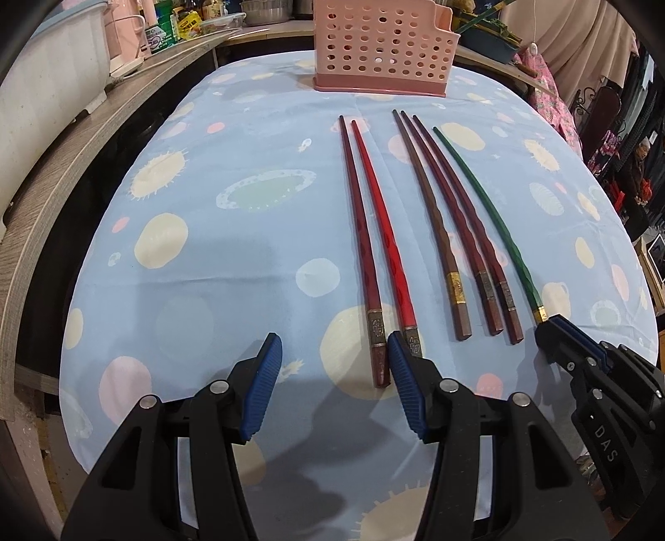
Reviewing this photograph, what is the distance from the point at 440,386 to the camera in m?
0.074

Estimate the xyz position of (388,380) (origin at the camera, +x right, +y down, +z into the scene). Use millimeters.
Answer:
(27, 54, 115)

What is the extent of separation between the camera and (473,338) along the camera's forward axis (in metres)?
0.126

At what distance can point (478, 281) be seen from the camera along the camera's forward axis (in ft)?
0.464

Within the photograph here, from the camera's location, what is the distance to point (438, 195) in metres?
0.177

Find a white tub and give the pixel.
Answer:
(46,83)

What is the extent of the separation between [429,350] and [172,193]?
218 mm

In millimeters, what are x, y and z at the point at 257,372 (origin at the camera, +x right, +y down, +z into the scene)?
(-28, 37, 85)

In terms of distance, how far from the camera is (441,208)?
17.0cm

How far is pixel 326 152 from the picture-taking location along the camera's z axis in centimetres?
19.6

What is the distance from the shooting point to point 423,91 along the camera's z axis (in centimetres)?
26.9

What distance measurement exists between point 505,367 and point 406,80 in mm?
331

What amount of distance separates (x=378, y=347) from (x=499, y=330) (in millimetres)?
75

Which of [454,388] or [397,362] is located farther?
[397,362]

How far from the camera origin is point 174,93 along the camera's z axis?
0.287 metres

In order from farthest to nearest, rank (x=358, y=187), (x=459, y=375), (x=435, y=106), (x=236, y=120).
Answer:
(x=435, y=106) > (x=236, y=120) > (x=358, y=187) > (x=459, y=375)

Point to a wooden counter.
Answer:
(83, 158)

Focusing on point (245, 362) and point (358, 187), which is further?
point (358, 187)

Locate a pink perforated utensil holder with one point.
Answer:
(385, 46)

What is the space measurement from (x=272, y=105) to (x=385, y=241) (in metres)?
0.215

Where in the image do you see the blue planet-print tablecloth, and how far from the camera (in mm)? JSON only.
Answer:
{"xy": [233, 266], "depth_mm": 144}
